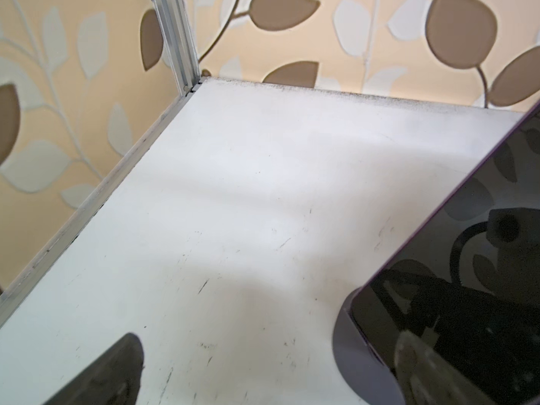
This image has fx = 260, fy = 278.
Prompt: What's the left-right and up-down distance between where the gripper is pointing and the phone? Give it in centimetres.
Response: Shift 9.9 cm right and 1.4 cm up.

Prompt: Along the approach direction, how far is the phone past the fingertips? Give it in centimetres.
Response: 1.7 cm in the pointing direction.

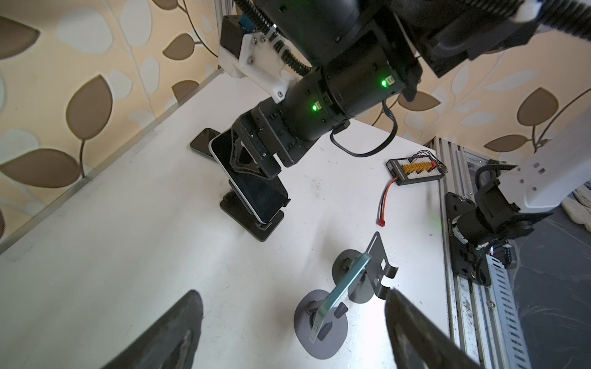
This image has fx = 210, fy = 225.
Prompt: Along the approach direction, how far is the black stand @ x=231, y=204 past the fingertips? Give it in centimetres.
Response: 28.1 cm in the pointing direction.

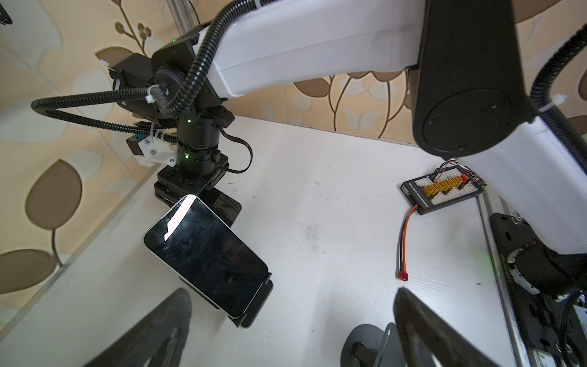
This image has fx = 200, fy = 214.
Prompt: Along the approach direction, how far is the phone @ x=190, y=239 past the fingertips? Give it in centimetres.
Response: 12.1 cm in the pointing direction.

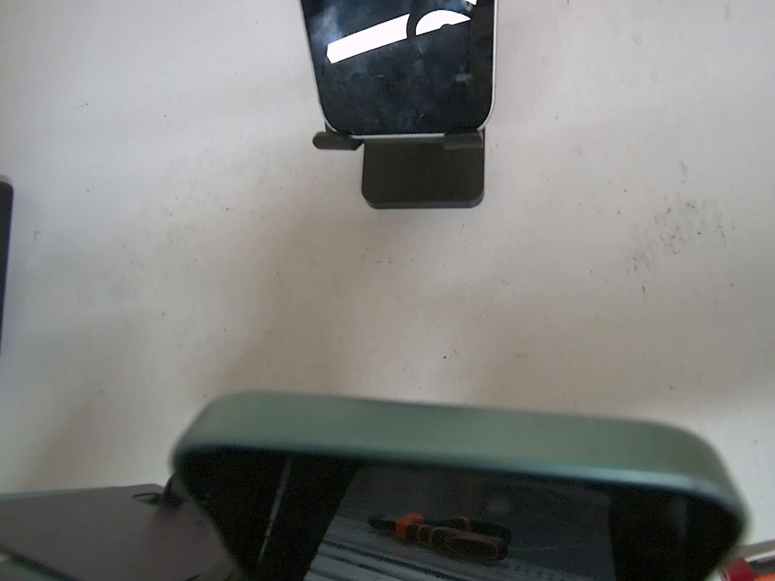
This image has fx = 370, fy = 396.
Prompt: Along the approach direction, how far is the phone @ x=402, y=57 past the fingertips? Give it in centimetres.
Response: 10.8 cm in the pointing direction.

